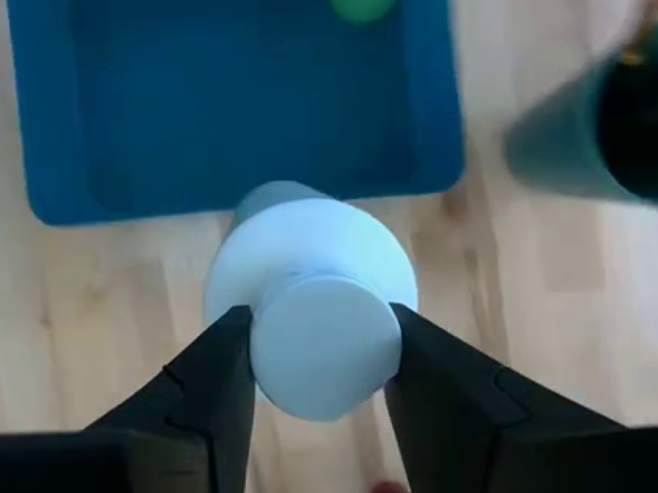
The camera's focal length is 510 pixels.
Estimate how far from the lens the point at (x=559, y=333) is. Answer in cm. The point at (x=559, y=333) sits about 37.4 centimetres away.
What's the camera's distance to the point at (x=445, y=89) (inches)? Depth: 12.2 inches.
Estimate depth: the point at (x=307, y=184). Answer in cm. Approximately 35.7 centimetres.
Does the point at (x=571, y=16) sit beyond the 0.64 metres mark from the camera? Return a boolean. false
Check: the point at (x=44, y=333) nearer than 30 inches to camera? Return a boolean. true
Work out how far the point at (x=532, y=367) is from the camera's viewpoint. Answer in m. Close to 0.374 metres.
